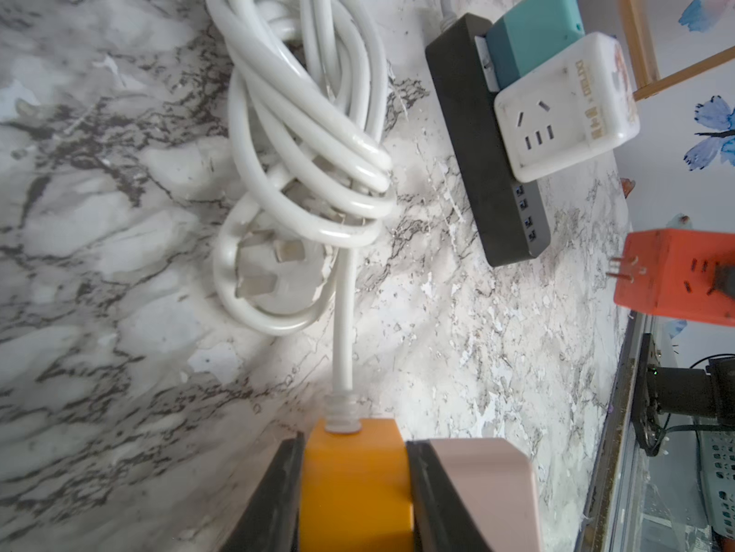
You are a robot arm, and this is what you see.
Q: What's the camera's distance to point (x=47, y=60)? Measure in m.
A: Close to 0.086 m.
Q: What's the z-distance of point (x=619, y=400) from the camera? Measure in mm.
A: Approximately 416 mm.
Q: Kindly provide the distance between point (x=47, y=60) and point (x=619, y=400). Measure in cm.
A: It's about 57.3 cm.
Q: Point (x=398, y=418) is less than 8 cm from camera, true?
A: No
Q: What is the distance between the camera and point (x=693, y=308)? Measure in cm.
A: I'd say 24.9 cm.
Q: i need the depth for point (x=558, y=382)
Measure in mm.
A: The depth is 302 mm.
